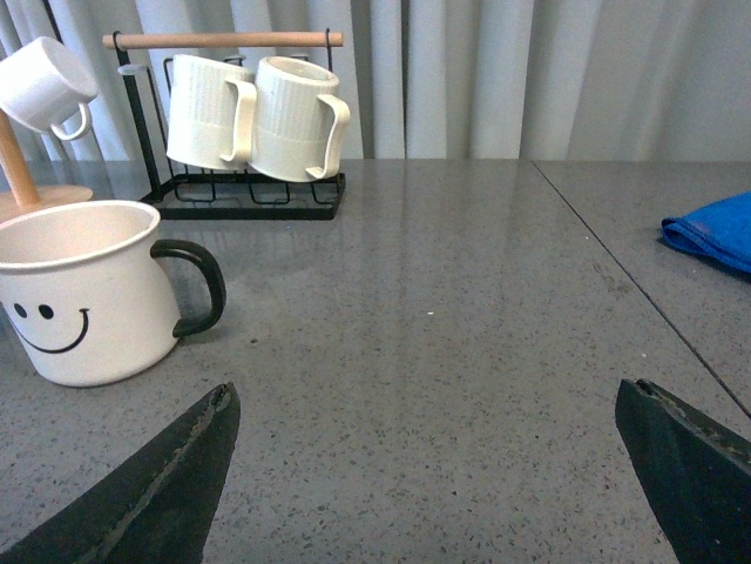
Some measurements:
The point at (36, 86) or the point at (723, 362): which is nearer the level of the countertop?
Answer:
point at (723, 362)
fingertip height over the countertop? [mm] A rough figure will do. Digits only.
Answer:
122
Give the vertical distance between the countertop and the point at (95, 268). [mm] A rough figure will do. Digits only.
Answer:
81
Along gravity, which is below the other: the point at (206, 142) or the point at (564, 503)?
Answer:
point at (564, 503)
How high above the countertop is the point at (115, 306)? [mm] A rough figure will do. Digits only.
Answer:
55
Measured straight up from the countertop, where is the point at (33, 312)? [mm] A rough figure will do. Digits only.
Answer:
60
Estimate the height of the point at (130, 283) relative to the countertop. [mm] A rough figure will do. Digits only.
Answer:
65
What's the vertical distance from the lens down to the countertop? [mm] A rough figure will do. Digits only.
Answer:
193
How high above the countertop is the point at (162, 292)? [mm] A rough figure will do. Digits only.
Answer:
47
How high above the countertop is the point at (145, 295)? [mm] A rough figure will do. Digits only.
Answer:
53
